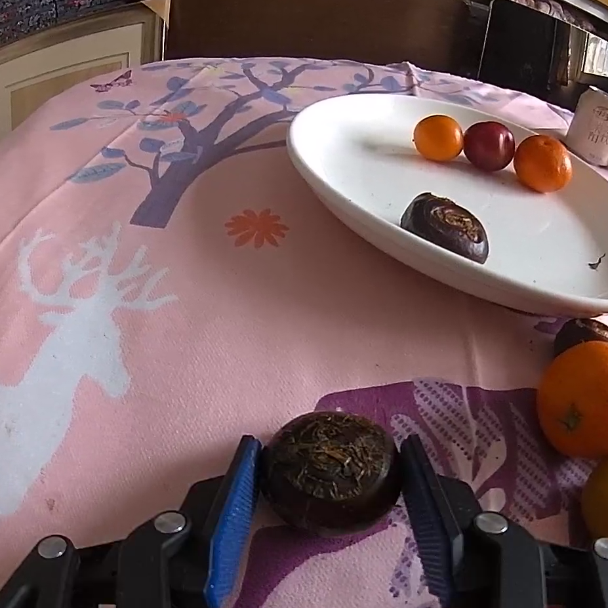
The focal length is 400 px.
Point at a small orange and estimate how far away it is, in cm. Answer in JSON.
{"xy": [591, 397], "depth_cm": 11.6}
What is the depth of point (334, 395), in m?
0.146
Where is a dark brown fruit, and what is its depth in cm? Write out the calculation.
Pixel: (328, 467)
Opposite edges: (261, 471), (398, 476)
Apparent size = sqrt((398 - 261)**2 + (476 - 471)**2) = 137 px
Real size ~ 3.9 cm
Distance = focal length * real size / apparent size = 400 * 3.9 / 137 = 11.4 cm
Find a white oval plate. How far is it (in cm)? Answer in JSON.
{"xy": [351, 145], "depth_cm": 25.2}
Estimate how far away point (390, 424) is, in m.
0.141
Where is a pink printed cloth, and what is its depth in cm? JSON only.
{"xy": [132, 290], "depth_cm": 16.5}
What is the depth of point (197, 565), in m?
0.068
